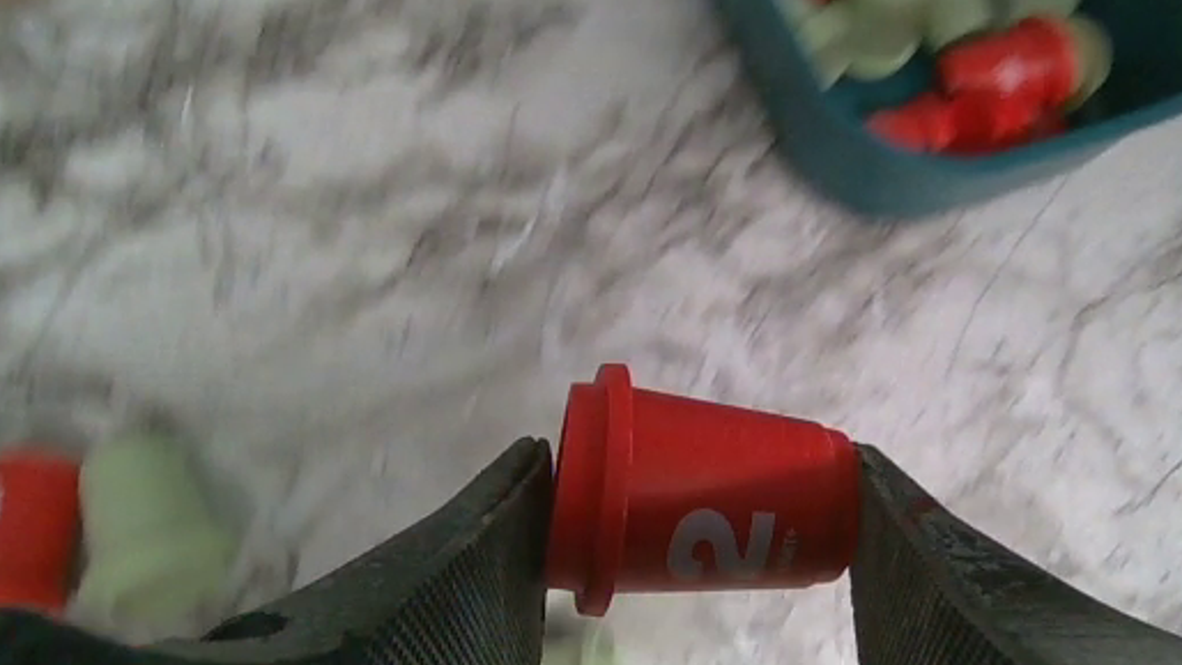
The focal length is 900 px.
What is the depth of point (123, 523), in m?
0.234
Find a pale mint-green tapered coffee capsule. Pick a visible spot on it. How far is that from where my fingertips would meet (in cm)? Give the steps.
Where the fingertips would meet: at (676, 461), depth ≈ 15.0 cm
Pale mint-green tapered coffee capsule: at (159, 555), depth ≈ 23.2 cm
Forward = object depth - fingertip depth = 23.2 - 15.0 = 8.2 cm
Right of the fingertips ≈ -13.8 cm
Down from the fingertips ≈ 3.5 cm
Straight-line distance = √(forward² + right² + down²) = √(8.2² + (-13.8)² + 3.5²) = 16.4 cm
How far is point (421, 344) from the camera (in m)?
0.292
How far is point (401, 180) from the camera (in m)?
0.308
